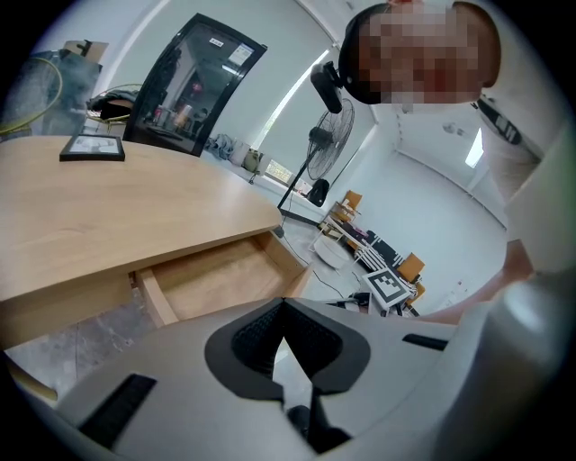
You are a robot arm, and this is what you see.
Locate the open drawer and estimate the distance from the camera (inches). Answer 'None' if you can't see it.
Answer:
(216, 275), 10.0 inches
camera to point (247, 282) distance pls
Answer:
The range from the camera to point (247, 282) is 11.5 inches.
